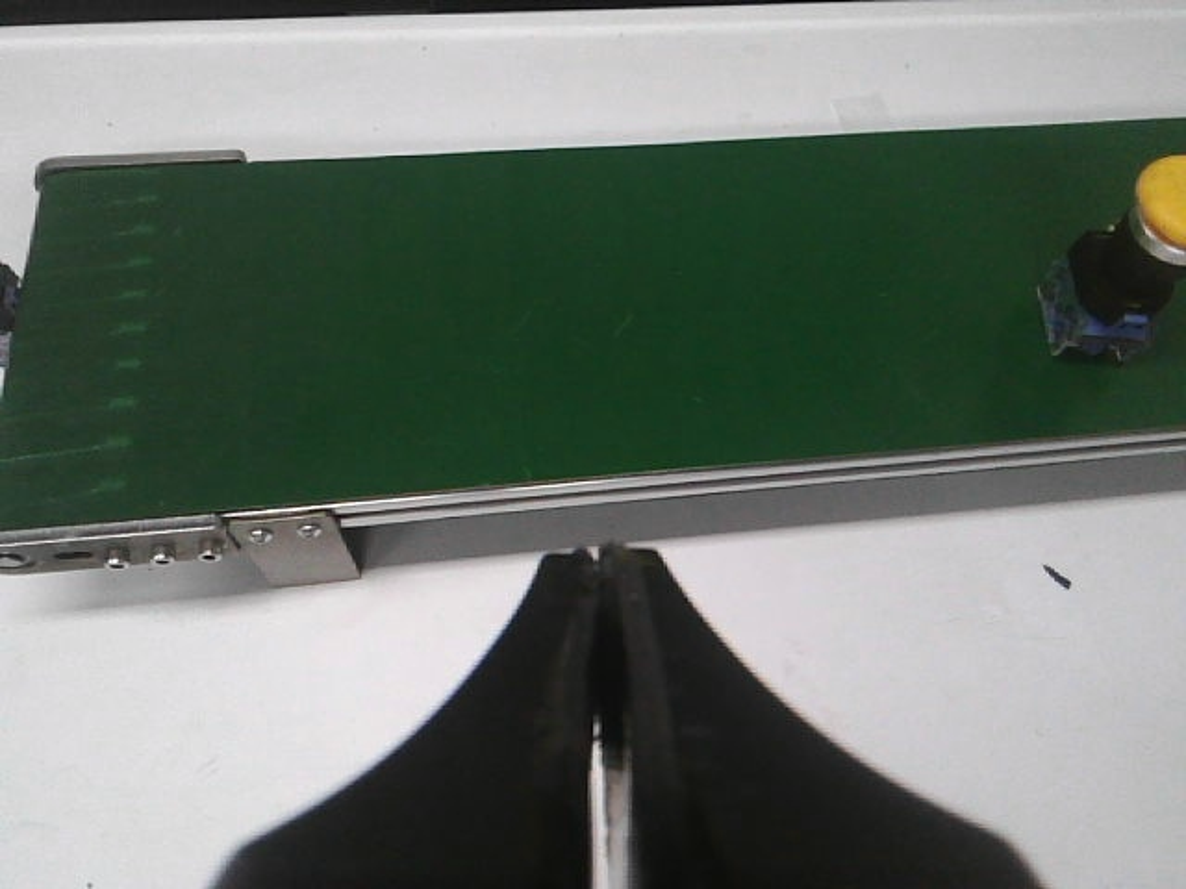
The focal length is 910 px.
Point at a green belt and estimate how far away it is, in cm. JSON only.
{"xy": [556, 317], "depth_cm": 34.3}
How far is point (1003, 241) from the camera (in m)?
0.374
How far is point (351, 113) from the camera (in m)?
0.471
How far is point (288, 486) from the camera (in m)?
0.303
